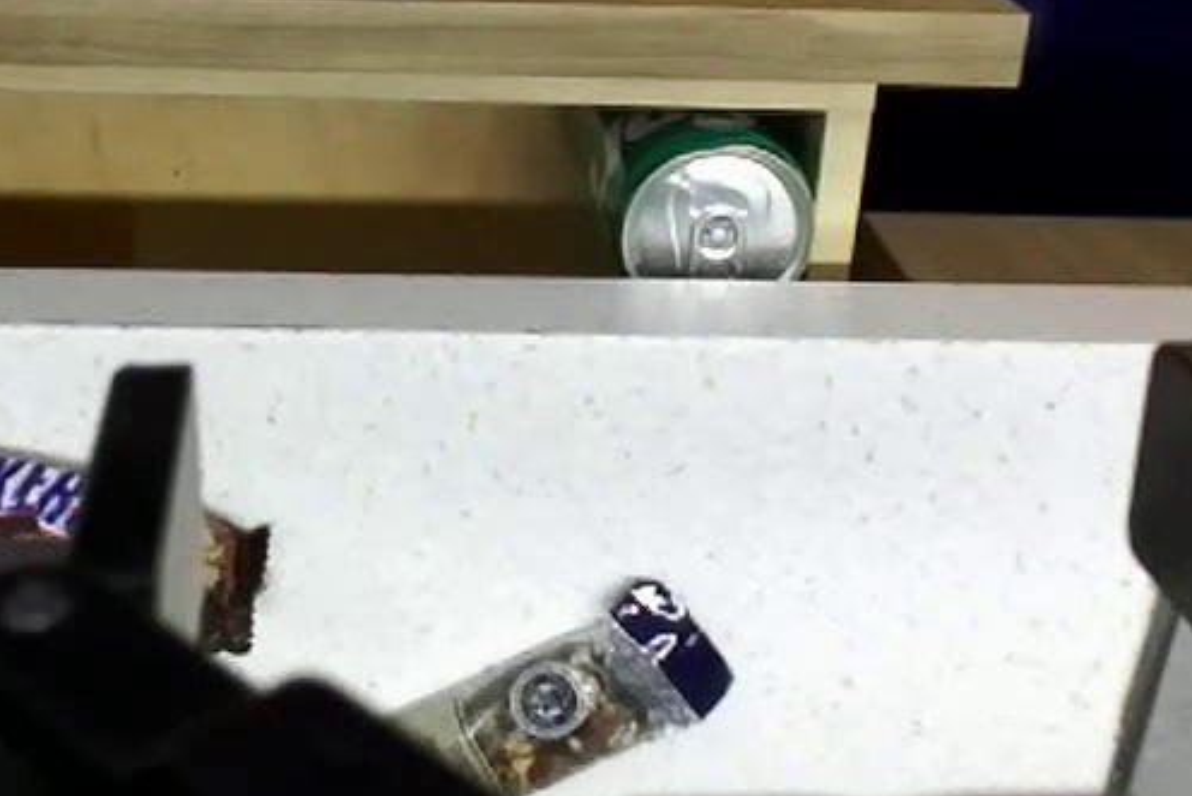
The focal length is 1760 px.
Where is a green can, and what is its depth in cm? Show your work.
Pixel: (702, 195)
Edge pixels: (594, 195), (811, 195)
Size in pixels = 811 - 594 = 217 px
Physical size: about 5.9 cm
Depth = focal length * physical size / size in pixels = 1760 * 5.9 / 217 = 47.9 cm
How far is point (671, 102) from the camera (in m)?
0.486
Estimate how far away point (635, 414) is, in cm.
45.6
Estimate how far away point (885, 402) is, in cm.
45.4
